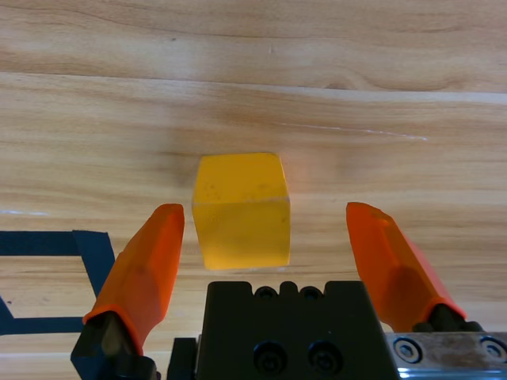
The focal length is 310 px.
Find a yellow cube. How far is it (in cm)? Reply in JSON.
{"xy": [242, 210], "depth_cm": 12.2}
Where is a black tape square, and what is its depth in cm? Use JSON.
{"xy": [86, 253], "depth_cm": 18.7}
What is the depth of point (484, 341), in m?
0.075
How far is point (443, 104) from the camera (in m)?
0.143
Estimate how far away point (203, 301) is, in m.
0.218
